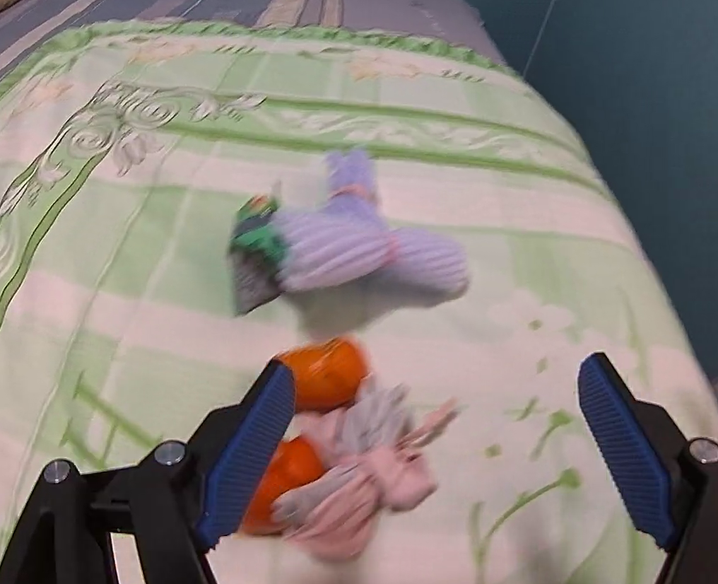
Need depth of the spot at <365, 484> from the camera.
It's 0.200 m away.

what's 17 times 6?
102

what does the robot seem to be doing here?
It looks like it's about to pick up or sort small items lying on a bedspread.

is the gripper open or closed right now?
It's open, with a wide gap between the jaws.

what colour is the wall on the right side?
dark teal

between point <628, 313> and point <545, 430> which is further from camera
Probably point <628, 313>.

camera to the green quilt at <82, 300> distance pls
0.288 m, roughly.

